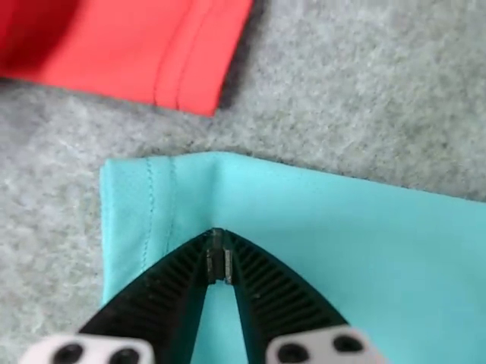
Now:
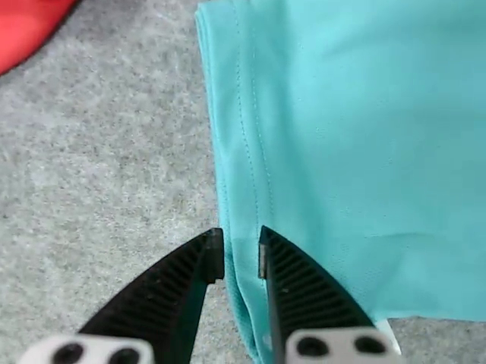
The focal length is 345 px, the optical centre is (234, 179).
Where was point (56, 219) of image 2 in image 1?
out of view
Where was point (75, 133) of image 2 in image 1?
out of view
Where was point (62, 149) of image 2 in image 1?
out of view
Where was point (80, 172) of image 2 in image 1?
out of view
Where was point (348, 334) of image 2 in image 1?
on the gripper
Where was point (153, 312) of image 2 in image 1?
on the gripper
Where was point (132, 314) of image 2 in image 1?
on the gripper
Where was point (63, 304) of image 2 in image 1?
out of view
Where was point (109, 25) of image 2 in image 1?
out of view
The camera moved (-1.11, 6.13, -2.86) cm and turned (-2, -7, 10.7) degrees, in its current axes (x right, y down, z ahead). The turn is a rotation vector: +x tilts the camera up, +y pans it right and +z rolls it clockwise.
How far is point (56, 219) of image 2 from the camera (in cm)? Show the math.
Match in image 1: out of view, so can't triangulate
Estimated depth ≈ 17.0 cm
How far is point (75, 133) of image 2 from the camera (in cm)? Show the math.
Match in image 1: out of view, so can't triangulate
Estimated depth ≈ 15.9 cm
